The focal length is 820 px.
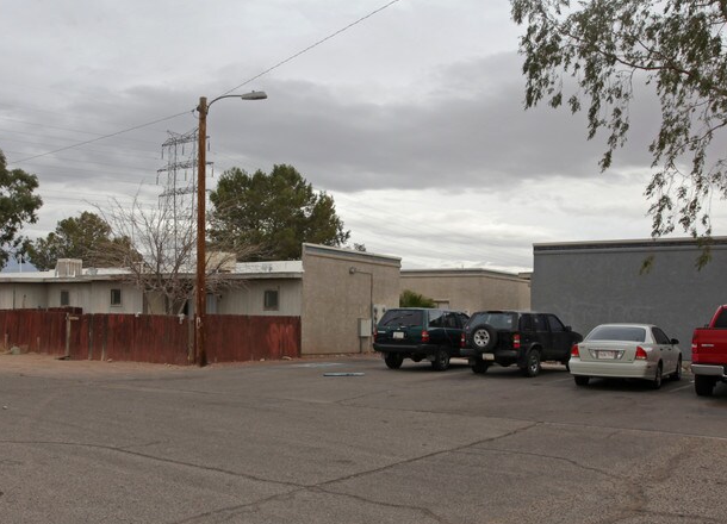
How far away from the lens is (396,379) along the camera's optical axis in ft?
66.6

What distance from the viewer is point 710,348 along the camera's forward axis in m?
16.4

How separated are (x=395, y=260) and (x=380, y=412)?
23.3m

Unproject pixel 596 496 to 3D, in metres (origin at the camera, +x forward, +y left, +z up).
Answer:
(7.69, -2.13, -2.16)

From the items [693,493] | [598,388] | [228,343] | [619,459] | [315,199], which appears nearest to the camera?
[693,493]

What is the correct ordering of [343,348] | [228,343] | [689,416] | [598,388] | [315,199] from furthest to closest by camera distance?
[315,199]
[343,348]
[228,343]
[598,388]
[689,416]

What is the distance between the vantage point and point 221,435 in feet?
35.1

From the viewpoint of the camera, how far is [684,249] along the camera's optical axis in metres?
28.7

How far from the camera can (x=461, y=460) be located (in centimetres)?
937

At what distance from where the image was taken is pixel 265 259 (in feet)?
183

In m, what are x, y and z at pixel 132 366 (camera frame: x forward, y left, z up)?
(24.12, 6.96, -3.14)

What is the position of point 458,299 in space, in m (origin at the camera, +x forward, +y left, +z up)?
(45.92, -5.14, -2.11)

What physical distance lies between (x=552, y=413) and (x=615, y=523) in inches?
293

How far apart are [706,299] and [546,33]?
39.0 feet

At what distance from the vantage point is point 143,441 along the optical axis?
32.7ft

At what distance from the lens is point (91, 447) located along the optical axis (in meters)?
9.43

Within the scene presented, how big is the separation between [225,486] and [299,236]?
51377mm

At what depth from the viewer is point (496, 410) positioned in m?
14.4

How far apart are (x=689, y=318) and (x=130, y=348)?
18.6 m

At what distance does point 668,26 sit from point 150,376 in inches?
592

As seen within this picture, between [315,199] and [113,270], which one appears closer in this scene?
[113,270]

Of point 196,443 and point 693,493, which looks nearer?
point 693,493

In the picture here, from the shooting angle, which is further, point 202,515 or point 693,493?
point 693,493
